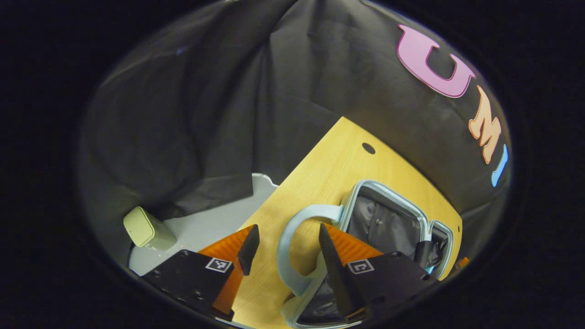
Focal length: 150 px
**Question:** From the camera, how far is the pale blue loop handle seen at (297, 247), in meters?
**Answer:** about 0.174m

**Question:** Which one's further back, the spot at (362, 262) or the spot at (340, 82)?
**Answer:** the spot at (340, 82)

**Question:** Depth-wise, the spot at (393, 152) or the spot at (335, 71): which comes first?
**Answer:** the spot at (335, 71)

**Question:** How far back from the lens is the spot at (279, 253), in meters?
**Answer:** about 0.147m

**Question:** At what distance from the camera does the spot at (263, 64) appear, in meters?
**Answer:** about 0.377m

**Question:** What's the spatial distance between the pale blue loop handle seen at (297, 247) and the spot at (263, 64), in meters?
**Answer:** about 0.574m

